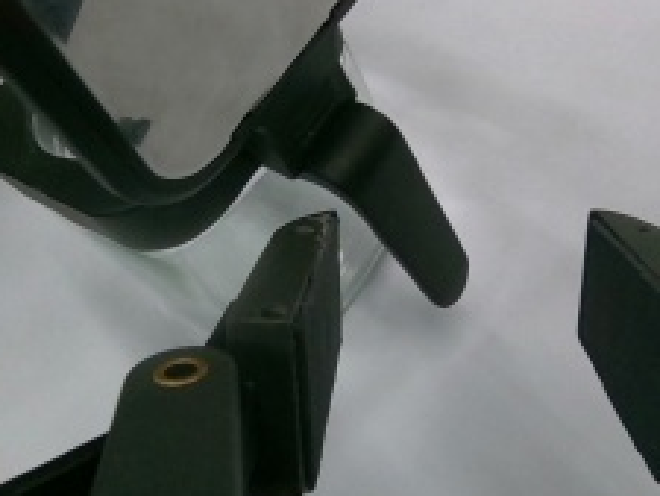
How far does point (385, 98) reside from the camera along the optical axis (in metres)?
0.232

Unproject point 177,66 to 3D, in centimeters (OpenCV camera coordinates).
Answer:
(-1.9, -2.4, 8.5)

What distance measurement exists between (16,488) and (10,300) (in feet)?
0.660

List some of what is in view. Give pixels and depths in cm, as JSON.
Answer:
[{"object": "lid", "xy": [156, 10], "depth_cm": 7.9}]

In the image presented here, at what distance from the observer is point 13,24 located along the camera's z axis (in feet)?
0.214

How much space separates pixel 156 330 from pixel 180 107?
13.8 centimetres

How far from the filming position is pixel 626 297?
0.083 metres

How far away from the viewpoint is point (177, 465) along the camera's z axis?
5.7 cm

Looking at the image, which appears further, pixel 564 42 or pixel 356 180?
pixel 564 42

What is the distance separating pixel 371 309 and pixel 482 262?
3.5cm

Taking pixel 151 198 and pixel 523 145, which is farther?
pixel 523 145

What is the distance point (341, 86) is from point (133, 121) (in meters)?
0.049

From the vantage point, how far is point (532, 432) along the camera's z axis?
153 mm

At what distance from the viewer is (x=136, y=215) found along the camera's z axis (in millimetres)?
123

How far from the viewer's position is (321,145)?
4.70 inches

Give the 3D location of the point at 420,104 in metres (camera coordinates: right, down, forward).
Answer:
(0.033, -0.051, 0.224)

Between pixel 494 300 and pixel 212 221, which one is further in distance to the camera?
pixel 494 300

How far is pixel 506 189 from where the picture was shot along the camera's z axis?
19.3 centimetres
